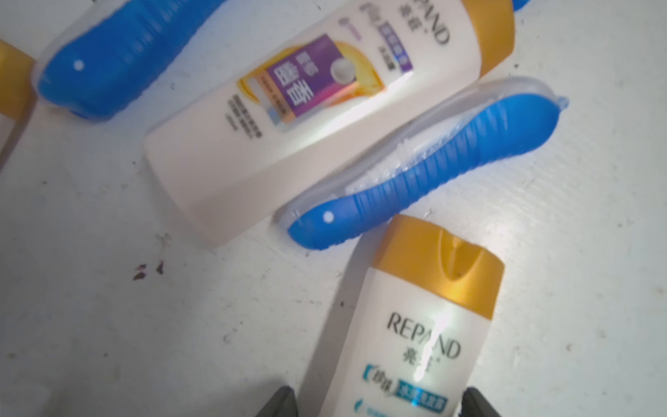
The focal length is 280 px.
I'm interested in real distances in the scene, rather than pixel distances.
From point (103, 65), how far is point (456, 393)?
0.14 metres

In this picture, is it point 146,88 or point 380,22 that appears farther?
point 146,88

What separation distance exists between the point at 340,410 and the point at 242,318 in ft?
0.14

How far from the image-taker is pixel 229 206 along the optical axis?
0.08m

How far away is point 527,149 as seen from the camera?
3.76 inches

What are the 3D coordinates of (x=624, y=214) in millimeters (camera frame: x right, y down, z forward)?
(116, 2, 101)

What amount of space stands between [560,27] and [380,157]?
9.6cm

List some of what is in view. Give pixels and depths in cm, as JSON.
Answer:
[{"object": "blue toothbrush", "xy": [417, 170], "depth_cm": 8.9}, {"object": "purple-labelled tube", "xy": [316, 109], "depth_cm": 8.2}, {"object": "gold cap", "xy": [435, 265], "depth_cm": 7.6}]

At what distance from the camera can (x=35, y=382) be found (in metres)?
0.09

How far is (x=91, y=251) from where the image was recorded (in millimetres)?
100

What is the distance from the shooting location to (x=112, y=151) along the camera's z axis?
105 millimetres

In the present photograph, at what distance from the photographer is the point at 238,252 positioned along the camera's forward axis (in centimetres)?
9.9

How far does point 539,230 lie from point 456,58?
67 mm

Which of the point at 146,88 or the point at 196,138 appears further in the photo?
the point at 146,88

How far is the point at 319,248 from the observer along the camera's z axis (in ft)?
0.30

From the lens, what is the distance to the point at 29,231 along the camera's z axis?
0.332 ft

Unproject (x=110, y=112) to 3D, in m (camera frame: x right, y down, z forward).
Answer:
(-0.072, -0.028, 0.103)
